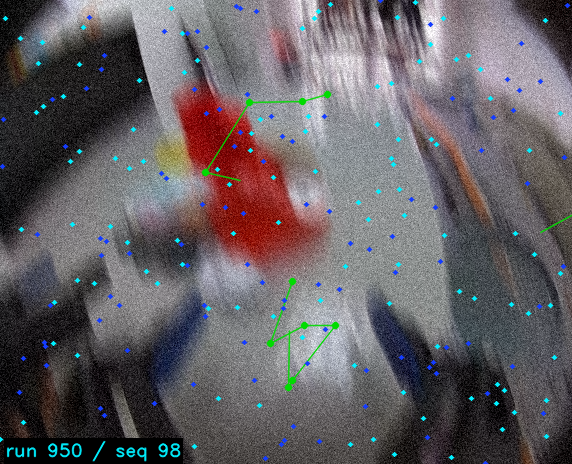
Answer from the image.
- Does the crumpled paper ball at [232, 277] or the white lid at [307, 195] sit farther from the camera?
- The white lid is the farther one.
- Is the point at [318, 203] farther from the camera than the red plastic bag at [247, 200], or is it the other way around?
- That's the point at [318, 203].
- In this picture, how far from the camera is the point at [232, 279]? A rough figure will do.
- The point at [232, 279] sits about 14cm away.
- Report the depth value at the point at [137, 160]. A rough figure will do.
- It's about 37cm away.
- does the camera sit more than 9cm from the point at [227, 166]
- Yep.
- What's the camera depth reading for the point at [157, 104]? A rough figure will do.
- I'd estimate 127cm.
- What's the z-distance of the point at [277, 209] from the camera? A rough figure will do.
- Roughly 15cm from the viewpoint.
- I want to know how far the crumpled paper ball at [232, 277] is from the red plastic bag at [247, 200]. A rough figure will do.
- The distance is about 5cm.
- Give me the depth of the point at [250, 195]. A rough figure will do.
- Estimated at 14cm.
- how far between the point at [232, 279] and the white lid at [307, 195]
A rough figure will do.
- Around 9cm, point to point.
